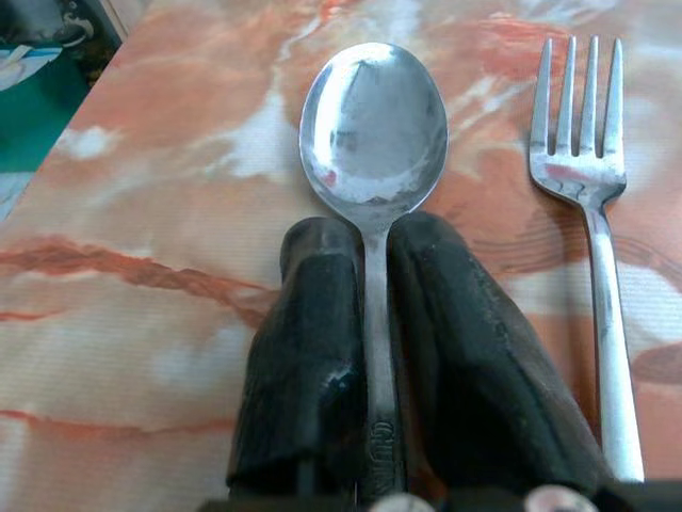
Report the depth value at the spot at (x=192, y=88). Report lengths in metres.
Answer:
0.159 metres
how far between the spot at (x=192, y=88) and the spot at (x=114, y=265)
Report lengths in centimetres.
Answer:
7.9 centimetres
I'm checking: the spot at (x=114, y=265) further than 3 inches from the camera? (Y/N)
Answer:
Y
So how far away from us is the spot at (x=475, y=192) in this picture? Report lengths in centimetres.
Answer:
11.1 centimetres
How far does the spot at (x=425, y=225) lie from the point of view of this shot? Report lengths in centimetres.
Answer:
10.1 centimetres
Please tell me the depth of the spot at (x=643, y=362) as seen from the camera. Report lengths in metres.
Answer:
0.080 metres
